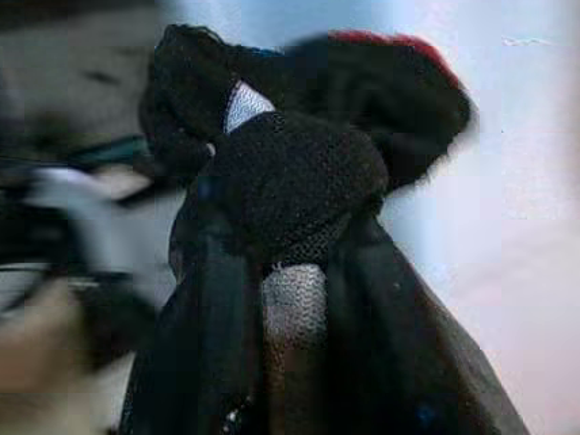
Question: How far is the surface at (x=248, y=153) from me, looking through this camera, in mm?
Answer: 88 mm

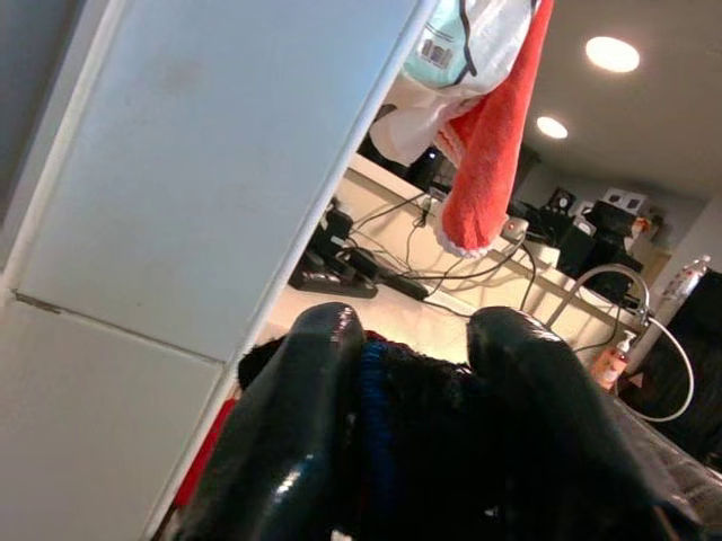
Question: How far is the barcode label @ (x=437, y=51) from me, looking through this camera, in mm?
Answer: 309 mm

